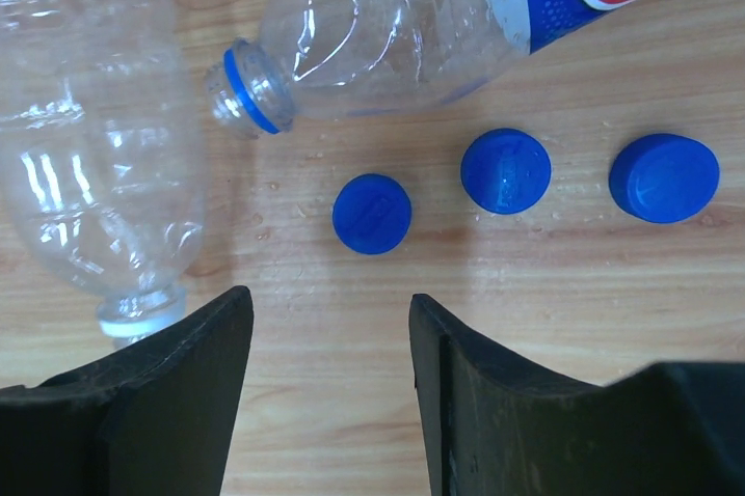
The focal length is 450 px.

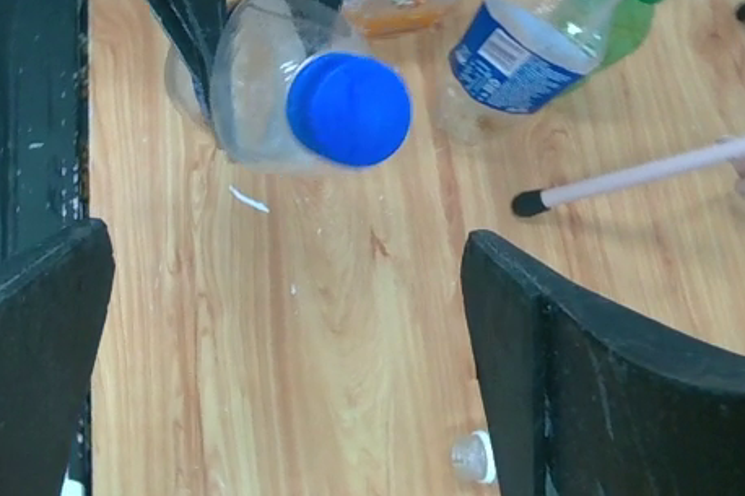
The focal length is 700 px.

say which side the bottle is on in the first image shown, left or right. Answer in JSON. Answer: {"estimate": "left"}
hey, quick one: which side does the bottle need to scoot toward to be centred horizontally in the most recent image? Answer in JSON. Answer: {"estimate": "left"}
